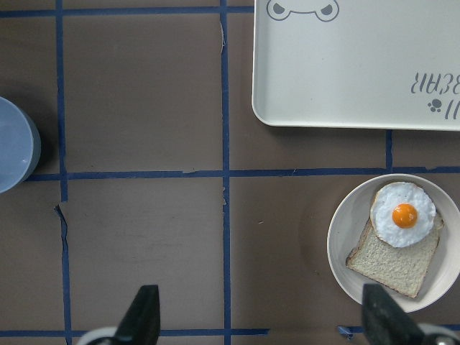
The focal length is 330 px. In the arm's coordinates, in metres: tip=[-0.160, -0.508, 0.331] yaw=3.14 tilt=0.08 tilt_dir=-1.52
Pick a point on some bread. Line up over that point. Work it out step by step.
Bread: pixel (399, 269)
Going straight down, the gripper lands at: (241, 205)
Offset right in the image ≈ 0.226 m
Offset up in the image ≈ -0.092 m
Image right, in the arm's axes = (cos(yaw), sin(yaw)) = (cos(3.14), sin(3.14)) = (-1.000, 0.002)
Image up, in the arm's axes = (-sin(yaw), cos(yaw)) = (-0.002, -1.000)
Move = offset right * image right + offset up * image up = 0.226 * (-1.000, 0.002) + (-0.092) * (-0.002, -1.000) = (-0.226, 0.092) m
Target = tip + move = (-0.160, -0.508) + (-0.226, 0.092) = (-0.386, -0.416) m
Length of the move = sqrt((-0.226)^2 + 0.092^2) = 0.244 m
Lined up to begin with (within 0.02 m)? 0.244 >= 0.02, so no
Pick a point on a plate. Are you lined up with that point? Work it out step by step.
Plate: pixel (350, 217)
Going straight down, the gripper lands at: (241, 205)
Offset right in the image ≈ 0.159 m
Offset up in the image ≈ -0.019 m
Image right, in the arm's axes = (cos(yaw), sin(yaw)) = (cos(3.14), sin(3.14)) = (-1.000, 0.002)
Image up, in the arm's axes = (-sin(yaw), cos(yaw)) = (-0.002, -1.000)
Move = offset right * image right + offset up * image up = 0.159 * (-1.000, 0.002) + (-0.019) * (-0.002, -1.000) = (-0.159, 0.019) m
Target = tip + move = (-0.160, -0.508) + (-0.159, 0.019) = (-0.319, -0.489) m
Length of the move = sqrt((-0.159)^2 + 0.019^2) = 0.160 m
Lined up (within 0.02 m)? 0.160 >= 0.02, so no
